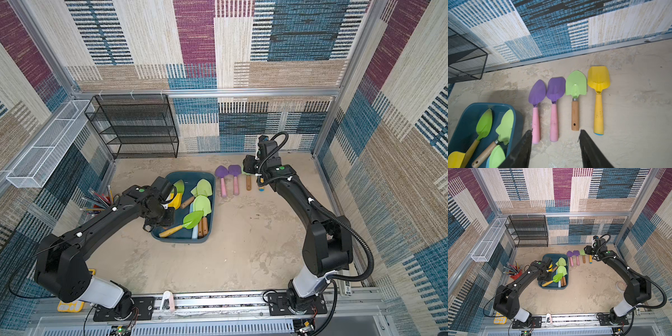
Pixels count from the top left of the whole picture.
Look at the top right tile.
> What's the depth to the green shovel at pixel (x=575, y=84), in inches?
12.8 inches
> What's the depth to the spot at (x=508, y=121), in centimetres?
32.7 centimetres
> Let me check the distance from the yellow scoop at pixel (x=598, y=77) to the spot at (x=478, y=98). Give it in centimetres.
55.1 centimetres
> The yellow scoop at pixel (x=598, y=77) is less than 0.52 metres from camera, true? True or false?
True
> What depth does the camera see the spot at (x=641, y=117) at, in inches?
10.2 inches
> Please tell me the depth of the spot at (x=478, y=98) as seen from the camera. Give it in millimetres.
448 millimetres
